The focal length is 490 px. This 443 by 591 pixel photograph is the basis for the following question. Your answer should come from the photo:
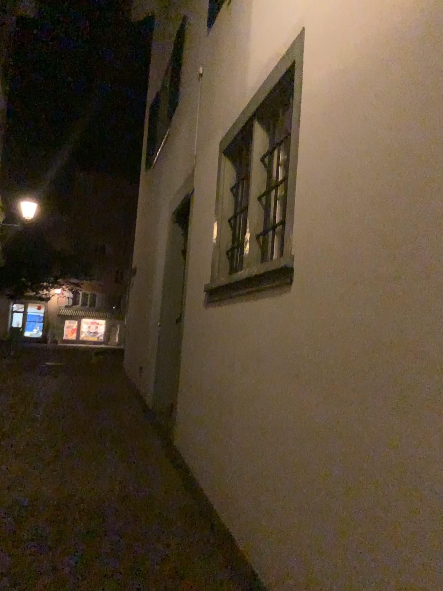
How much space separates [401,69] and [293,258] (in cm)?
109

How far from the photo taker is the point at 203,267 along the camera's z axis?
4.82 meters

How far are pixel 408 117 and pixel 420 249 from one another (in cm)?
49

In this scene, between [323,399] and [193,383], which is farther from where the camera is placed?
[193,383]

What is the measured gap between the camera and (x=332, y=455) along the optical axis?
2.03 metres

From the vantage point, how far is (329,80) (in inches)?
95.4

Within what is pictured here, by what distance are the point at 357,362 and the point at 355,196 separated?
2.28 feet

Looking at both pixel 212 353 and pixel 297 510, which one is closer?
pixel 297 510

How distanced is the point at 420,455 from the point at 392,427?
156mm

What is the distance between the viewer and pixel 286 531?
93.4 inches

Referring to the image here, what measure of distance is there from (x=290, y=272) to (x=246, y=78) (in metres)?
1.92

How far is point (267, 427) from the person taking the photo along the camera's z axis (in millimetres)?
2744

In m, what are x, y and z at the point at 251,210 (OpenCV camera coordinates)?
(0.23, -0.60, 3.73)

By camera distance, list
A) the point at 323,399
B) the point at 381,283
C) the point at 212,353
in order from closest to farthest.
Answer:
the point at 381,283 → the point at 323,399 → the point at 212,353

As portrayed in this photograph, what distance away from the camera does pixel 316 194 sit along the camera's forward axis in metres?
2.46

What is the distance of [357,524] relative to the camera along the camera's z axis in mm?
1796

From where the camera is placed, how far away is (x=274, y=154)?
3328mm

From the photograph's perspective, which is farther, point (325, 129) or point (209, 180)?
point (209, 180)

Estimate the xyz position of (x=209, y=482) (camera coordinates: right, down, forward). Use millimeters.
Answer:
(-81, 1468, 3734)

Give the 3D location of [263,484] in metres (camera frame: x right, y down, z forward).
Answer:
(0.23, 1.08, 2.72)

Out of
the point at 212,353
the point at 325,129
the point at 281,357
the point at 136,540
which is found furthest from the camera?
the point at 212,353

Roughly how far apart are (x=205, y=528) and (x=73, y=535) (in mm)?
932

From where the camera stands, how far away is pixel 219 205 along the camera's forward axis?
14.9ft
